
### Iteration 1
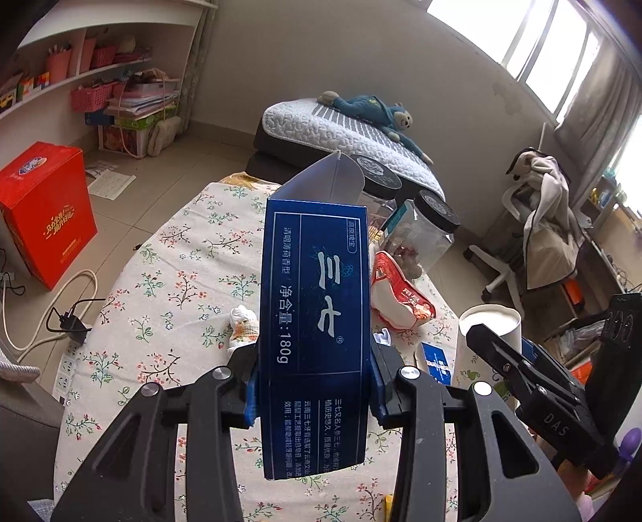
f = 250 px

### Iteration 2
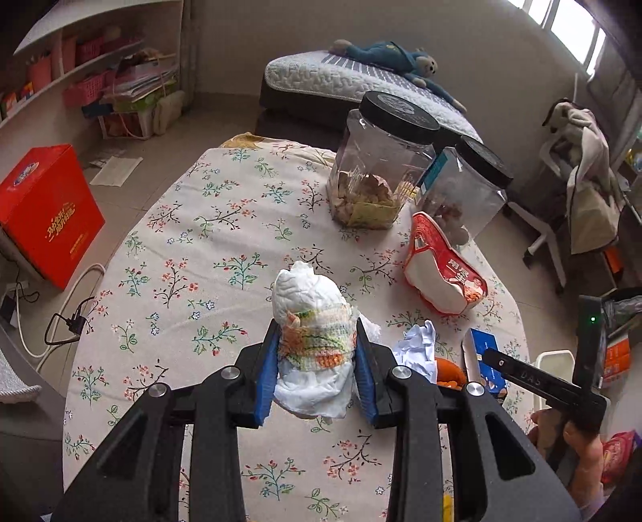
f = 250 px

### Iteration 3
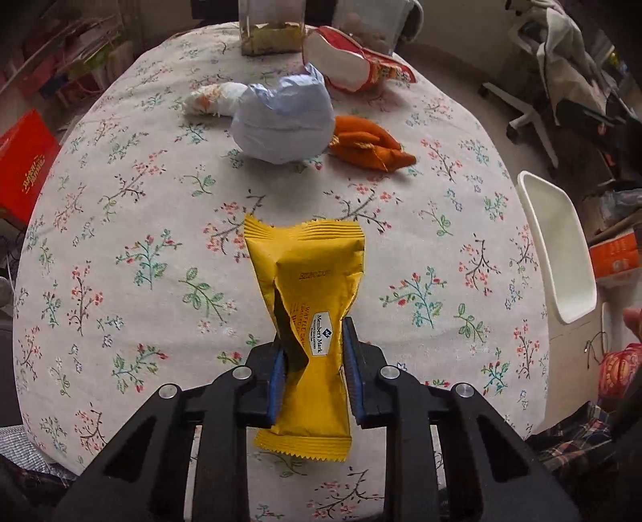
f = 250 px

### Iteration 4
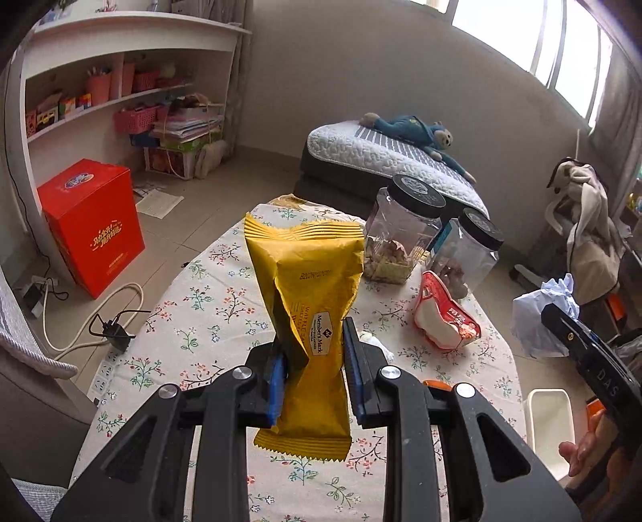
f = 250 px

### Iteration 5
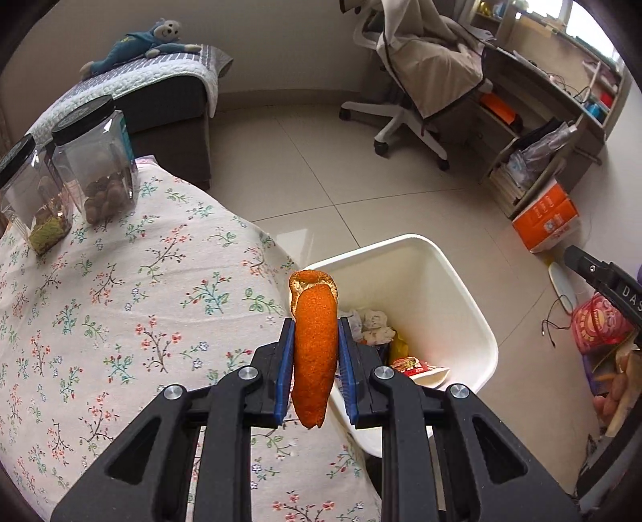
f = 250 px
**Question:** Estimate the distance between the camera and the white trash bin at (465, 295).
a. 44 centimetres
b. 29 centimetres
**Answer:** b

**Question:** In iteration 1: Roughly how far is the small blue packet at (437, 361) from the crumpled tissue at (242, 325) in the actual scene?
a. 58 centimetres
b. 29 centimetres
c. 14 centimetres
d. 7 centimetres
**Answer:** b

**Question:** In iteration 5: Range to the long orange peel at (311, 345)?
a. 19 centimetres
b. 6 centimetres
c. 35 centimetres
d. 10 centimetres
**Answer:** d

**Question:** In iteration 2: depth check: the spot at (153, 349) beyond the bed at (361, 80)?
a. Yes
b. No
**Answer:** b

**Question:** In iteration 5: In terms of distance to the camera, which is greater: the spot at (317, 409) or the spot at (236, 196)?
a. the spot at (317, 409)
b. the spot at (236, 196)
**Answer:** b

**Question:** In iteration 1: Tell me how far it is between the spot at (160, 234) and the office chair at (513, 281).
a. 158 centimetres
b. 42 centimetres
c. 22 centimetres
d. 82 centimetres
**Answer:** a

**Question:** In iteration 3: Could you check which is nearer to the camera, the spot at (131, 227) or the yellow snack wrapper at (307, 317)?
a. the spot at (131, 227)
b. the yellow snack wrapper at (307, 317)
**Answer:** b

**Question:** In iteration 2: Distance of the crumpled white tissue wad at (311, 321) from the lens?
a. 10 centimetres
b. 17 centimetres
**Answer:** a

